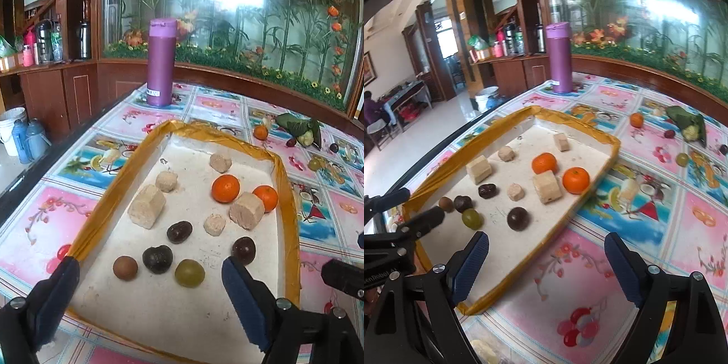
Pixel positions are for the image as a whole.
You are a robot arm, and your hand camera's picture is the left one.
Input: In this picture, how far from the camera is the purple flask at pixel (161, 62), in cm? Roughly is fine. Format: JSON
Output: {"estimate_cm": 41}
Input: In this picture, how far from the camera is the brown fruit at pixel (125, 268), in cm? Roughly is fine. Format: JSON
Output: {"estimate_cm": 17}
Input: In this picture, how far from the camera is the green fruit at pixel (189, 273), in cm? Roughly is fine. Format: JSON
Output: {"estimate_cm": 17}
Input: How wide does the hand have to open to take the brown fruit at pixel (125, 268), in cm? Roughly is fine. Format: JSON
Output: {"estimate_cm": 2}
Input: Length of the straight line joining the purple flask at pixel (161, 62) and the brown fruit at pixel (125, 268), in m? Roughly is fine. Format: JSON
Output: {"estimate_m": 0.44}
